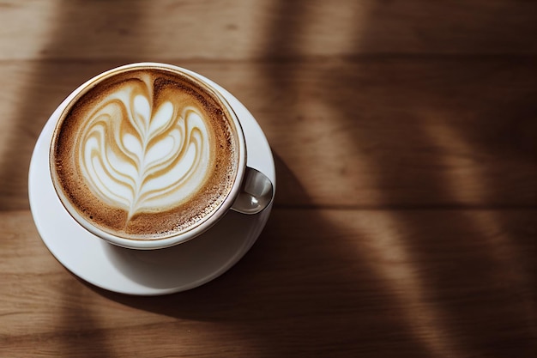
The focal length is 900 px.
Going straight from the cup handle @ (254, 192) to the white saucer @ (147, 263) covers 7.7 cm.
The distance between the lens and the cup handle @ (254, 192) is 51.9 cm.
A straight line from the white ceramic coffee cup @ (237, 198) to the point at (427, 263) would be 13.9 cm long.
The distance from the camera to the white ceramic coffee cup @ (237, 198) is 51.7 cm.
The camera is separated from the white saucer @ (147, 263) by 53.2 cm.
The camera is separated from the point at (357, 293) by 56.7 cm.
